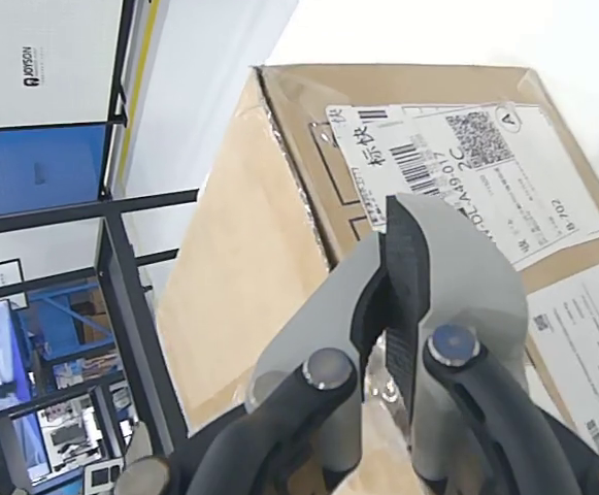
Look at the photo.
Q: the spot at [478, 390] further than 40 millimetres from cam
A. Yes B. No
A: A. Yes
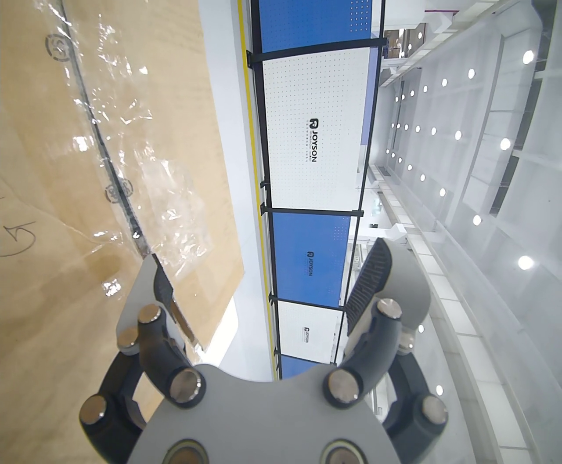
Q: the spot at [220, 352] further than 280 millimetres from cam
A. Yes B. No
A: A. Yes
